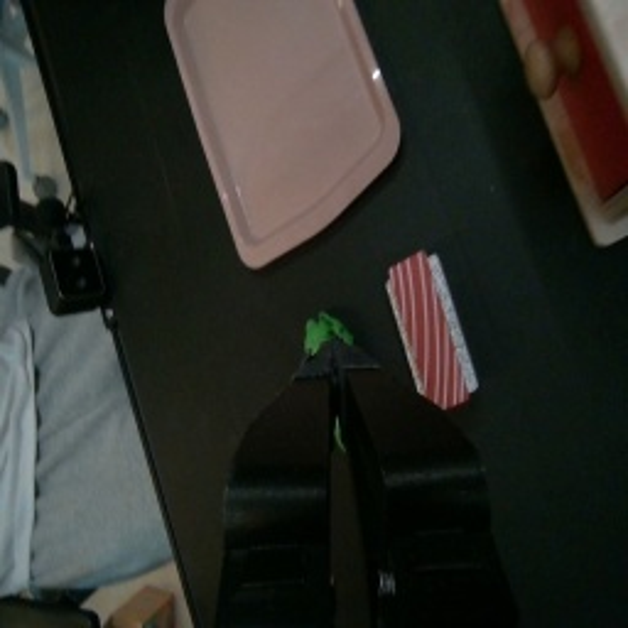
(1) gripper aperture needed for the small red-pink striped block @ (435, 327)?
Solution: 3.6 cm
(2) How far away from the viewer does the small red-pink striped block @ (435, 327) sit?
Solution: 24.4 cm
